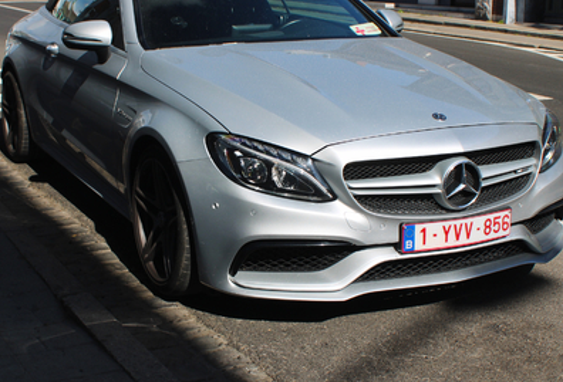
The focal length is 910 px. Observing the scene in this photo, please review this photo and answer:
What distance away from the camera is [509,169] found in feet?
12.5

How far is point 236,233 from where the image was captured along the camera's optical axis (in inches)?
139

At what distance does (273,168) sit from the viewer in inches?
138

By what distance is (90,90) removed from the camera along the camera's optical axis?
4.83 meters

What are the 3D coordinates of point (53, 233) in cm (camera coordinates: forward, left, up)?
(517, 131, -25)

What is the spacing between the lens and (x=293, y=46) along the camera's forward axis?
4.66 metres

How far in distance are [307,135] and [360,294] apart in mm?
663

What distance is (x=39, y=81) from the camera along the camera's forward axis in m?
5.85

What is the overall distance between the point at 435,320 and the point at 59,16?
3455mm

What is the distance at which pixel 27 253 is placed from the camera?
4.65 m

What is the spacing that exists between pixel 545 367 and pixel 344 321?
0.85m

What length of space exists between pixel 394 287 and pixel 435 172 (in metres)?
0.48

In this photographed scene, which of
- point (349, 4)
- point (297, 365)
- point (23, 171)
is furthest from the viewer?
point (23, 171)

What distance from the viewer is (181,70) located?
13.5ft

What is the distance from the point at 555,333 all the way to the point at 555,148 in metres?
0.87

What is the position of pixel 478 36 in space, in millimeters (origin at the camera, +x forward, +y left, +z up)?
(19738, -4264, 3360)

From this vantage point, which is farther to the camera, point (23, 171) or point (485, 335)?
point (23, 171)

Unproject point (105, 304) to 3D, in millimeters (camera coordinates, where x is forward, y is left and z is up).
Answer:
(4123, 803, -520)

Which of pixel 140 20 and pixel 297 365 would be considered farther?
pixel 140 20

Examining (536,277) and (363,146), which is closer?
(363,146)

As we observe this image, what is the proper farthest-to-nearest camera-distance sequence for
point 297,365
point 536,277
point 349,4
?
point 349,4 → point 536,277 → point 297,365

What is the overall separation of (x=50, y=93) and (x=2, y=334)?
7.48ft

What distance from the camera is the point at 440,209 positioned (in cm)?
363
